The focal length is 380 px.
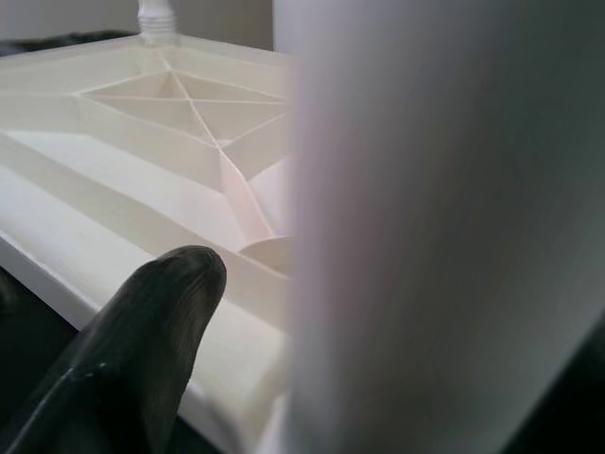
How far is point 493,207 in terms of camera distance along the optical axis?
7.3 cm

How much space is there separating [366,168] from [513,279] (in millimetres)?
41

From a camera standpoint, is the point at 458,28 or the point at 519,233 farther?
the point at 519,233

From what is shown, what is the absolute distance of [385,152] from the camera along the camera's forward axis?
69 millimetres

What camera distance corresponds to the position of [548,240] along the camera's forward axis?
0.075m

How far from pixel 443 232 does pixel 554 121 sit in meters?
0.026

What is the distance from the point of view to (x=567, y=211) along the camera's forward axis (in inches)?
2.83

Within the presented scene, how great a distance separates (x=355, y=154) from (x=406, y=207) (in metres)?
0.014

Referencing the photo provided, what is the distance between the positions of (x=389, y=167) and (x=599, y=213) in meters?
0.040

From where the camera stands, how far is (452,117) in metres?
0.062

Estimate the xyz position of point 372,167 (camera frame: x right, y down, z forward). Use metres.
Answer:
(0.013, -0.010, 0.073)

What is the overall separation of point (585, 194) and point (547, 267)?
0.059 ft

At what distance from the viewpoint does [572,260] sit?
77 mm

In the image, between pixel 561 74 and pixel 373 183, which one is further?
pixel 373 183

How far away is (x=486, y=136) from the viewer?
0.212ft

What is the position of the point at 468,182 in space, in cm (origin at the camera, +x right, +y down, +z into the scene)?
(3.0, -0.7, 6.9)

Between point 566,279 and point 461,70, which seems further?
point 566,279

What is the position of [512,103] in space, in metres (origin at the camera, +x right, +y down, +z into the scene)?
(0.033, -0.019, 0.059)

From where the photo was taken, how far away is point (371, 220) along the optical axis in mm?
80

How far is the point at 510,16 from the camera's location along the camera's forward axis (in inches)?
1.97

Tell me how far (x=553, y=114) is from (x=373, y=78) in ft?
0.094
